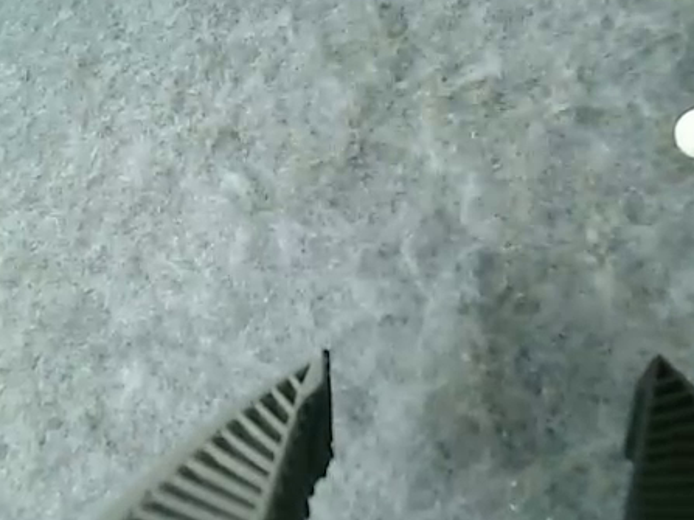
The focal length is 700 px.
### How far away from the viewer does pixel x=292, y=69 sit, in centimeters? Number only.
18.8

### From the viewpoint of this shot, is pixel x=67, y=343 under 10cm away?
no

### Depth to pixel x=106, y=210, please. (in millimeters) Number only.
203

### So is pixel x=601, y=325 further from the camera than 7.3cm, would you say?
yes

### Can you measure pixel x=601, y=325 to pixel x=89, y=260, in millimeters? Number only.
138

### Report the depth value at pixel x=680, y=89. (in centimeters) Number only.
14.1

